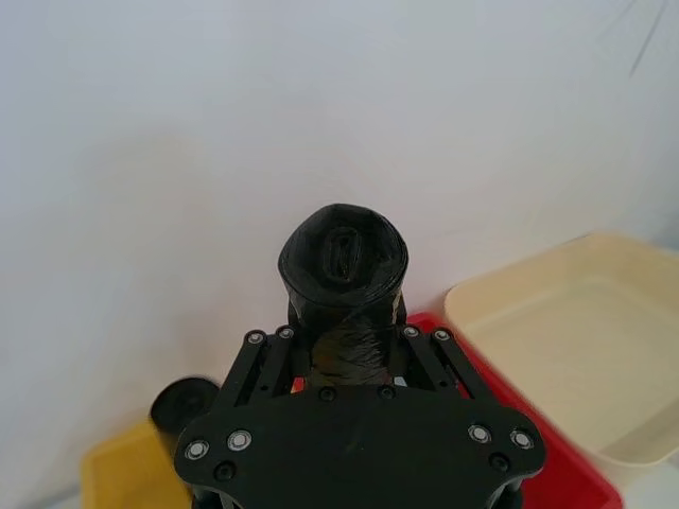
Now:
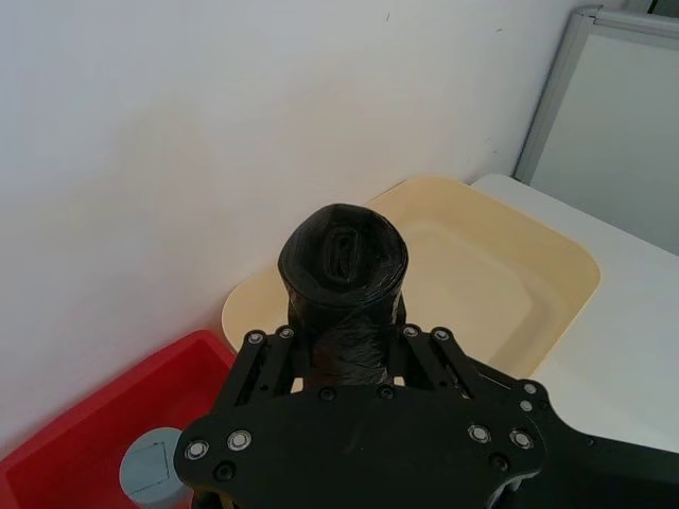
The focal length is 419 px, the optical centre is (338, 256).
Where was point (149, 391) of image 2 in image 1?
hidden
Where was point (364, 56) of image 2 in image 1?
[623, 99]
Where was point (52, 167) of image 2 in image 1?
[428, 139]
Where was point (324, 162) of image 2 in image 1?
[568, 182]
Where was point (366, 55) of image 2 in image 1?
[625, 98]
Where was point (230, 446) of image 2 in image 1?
on the gripper
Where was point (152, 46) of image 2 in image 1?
[504, 69]
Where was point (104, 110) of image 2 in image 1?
[465, 107]
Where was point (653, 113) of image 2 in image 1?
out of view
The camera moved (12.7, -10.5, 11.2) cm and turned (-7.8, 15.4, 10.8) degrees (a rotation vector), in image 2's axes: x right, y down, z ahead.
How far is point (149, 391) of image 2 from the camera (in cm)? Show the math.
Same point in image 1: hidden, so can't triangulate
Depth by eye ≈ 37.1 cm
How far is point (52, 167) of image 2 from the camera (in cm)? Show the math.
Same point in image 1: (428, 139)
Lens distortion: small
Corrected for the turn = (428, 139) rotated by (7.8, -15.4, -10.8) degrees = (286, 72)
Parallax in x = 286 − 52 = 234 px
Pixels from centre = 286 − 338 = -52 px
Depth = (focal length × move right − pixels from centre × move ahead) / parallax = (419 × 12.7 − (-52) × 11.2) / 234 = (5321.3 − (-582.4)) / 234 = 5903.7 / 234 = 25.2 cm
